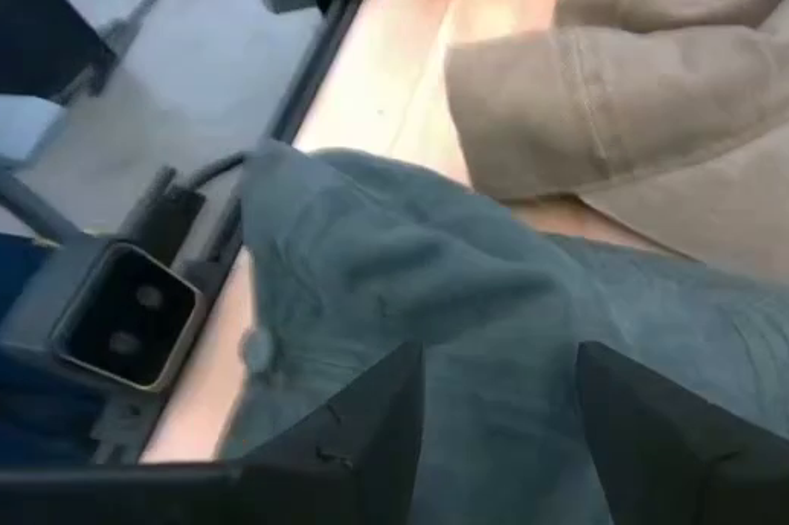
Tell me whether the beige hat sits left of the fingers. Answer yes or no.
No

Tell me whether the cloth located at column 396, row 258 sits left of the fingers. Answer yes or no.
Yes

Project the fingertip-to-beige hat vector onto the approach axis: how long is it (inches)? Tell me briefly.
Looks like 2.7 inches.

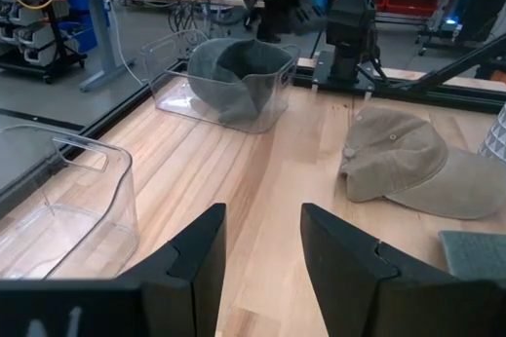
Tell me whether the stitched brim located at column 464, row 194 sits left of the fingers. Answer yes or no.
No

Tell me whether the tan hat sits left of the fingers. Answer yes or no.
No

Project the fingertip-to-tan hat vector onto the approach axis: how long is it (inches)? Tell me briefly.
Looks like 10.3 inches.

